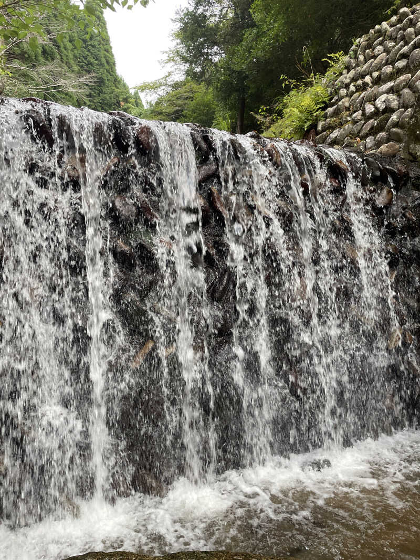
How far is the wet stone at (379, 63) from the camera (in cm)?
550.8
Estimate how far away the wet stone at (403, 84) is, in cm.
493.8
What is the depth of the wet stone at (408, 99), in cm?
476.6
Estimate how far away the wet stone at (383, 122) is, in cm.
503.9
